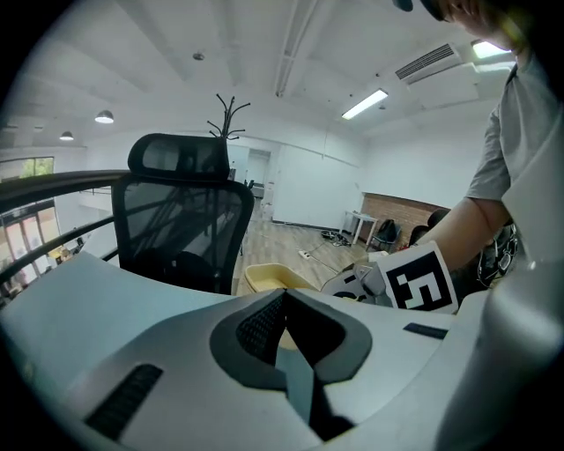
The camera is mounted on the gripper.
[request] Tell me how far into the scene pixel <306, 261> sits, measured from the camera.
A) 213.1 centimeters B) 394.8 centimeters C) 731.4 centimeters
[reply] A
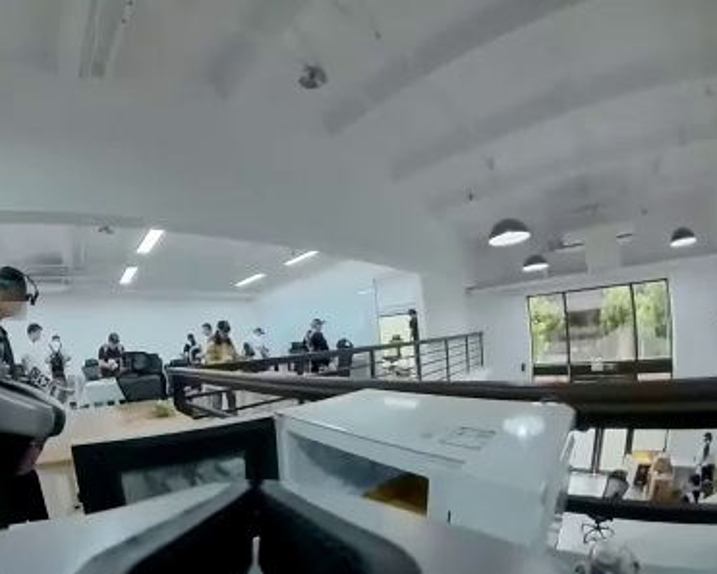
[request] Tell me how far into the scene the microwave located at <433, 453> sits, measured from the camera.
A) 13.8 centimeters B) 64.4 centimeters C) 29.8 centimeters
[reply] C
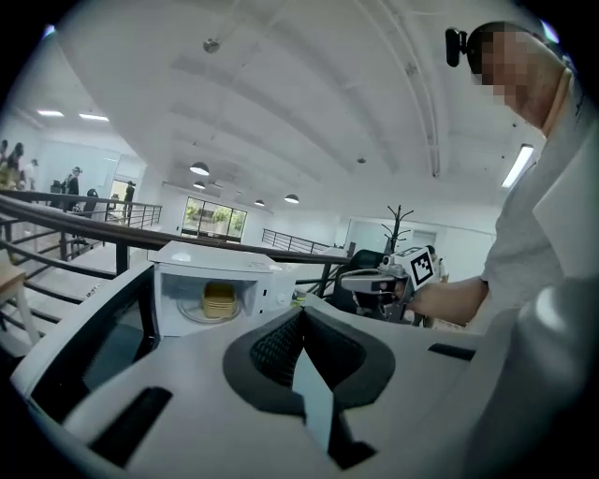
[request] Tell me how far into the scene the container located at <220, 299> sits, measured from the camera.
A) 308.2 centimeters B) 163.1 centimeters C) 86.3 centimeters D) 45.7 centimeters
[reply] D
